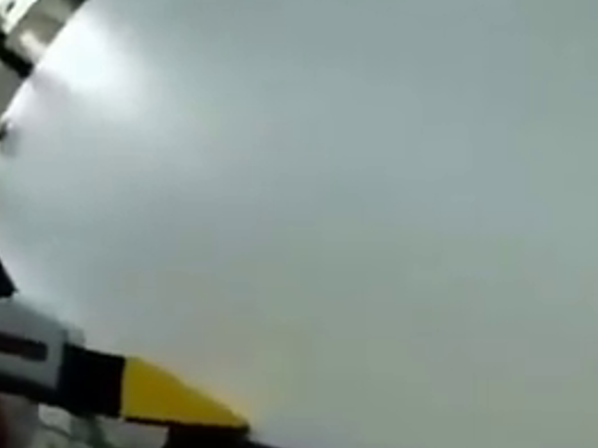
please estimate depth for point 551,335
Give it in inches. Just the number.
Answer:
4.8
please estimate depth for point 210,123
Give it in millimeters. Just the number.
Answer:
269
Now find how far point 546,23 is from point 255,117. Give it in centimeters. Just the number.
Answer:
14.8
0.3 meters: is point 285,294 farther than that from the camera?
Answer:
no
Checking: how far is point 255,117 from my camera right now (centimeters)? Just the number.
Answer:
24.7
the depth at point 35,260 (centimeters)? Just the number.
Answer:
33.6
